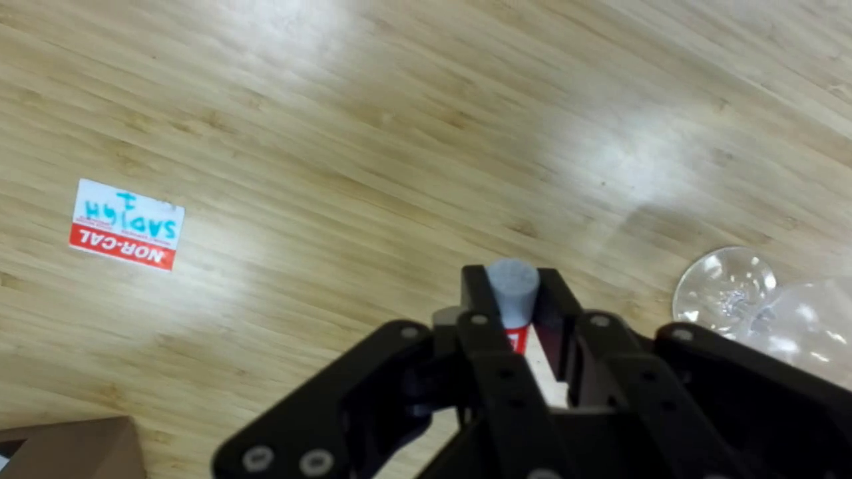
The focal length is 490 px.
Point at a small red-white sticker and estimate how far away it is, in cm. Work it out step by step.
Position in the image: (125, 227)
Edges: (118, 258), (133, 192)
Span in pixels = sqrt((133 - 118)^2 + (258 - 192)^2) = 68 px
Physical span ≈ 3.7 cm
Depth = focal length * physical span / span in pixels = 490 * 3.7 / 68 = 26.7 cm
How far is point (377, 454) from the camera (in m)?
0.11
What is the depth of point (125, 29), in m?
0.22
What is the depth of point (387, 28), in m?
0.23
